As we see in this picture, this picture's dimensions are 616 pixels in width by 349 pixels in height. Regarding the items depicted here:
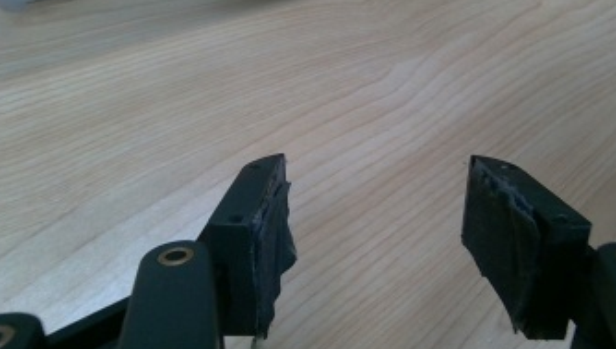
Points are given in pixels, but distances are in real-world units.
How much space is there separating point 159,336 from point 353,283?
11.2 centimetres

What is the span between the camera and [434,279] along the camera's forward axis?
165 millimetres

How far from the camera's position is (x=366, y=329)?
0.492ft

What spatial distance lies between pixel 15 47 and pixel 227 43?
87 mm

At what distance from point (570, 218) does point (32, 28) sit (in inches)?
8.38

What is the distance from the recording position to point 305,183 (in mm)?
174

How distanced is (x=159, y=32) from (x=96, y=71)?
3.5 centimetres

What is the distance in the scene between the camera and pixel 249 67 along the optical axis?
197 mm

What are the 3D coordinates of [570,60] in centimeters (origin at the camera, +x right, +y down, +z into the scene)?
(17.9, -7.8, 25.9)

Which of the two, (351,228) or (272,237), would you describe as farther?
(351,228)

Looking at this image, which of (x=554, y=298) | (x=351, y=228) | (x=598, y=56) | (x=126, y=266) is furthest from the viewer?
(x=598, y=56)

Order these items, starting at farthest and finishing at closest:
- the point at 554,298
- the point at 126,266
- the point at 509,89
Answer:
the point at 509,89, the point at 126,266, the point at 554,298

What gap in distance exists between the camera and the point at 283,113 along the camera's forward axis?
18.9 centimetres

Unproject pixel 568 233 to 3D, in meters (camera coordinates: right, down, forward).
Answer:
(0.047, 0.011, 0.068)

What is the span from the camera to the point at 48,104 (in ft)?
0.548

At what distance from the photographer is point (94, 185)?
0.509 feet

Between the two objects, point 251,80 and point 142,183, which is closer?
point 142,183

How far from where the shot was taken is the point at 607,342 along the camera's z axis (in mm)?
61

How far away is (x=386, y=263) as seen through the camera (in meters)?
0.164

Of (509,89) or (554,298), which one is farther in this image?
(509,89)

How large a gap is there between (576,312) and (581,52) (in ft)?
0.874

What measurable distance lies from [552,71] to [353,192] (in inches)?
6.83

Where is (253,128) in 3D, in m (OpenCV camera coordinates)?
(-0.024, -0.020, 0.182)
